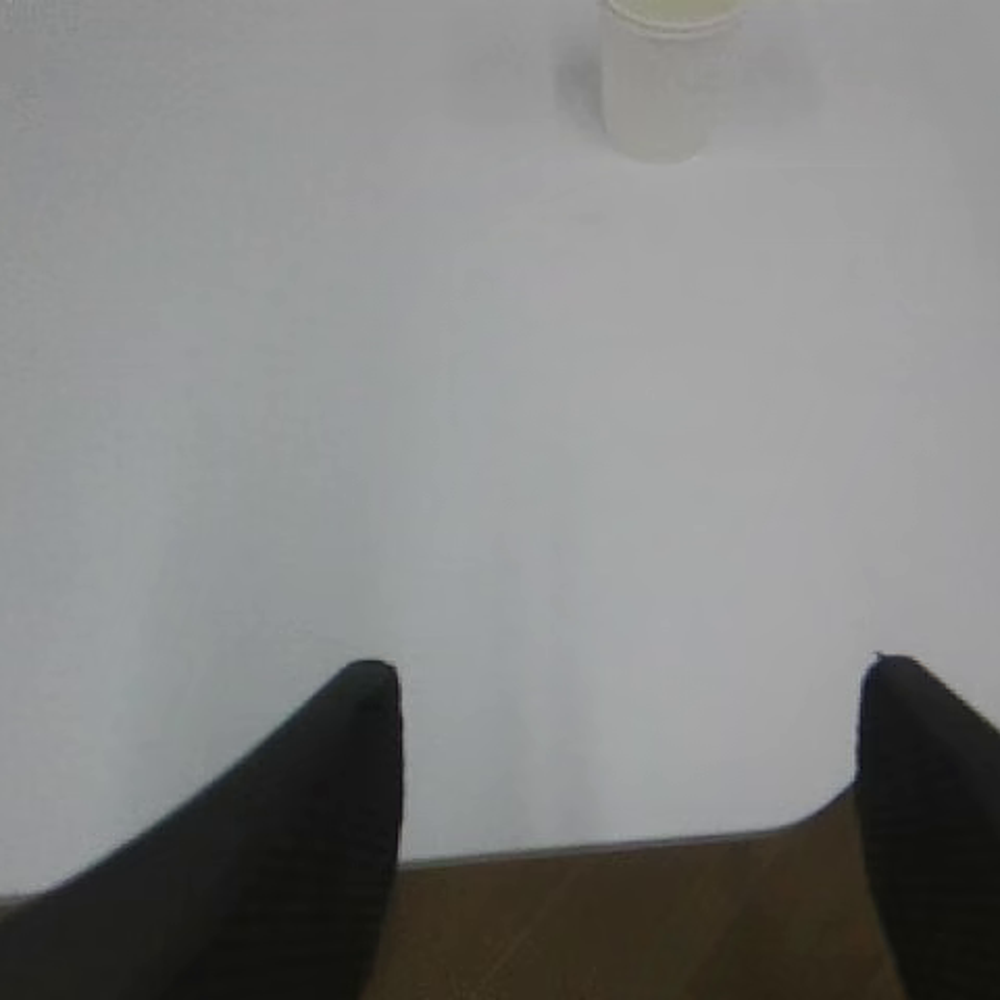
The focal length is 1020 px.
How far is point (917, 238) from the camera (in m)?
0.49
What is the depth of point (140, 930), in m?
0.07
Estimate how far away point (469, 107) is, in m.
0.52
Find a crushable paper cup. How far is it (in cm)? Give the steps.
Pixel: (665, 46)
Edge pixels: (603, 81), (721, 81)
Span in pixels = 721 − 603 = 118 px
Real span ≈ 5.5 cm
Depth = focal length × real span ÷ span in pixels = 1020 × 5.5 ÷ 118 = 47.5 cm
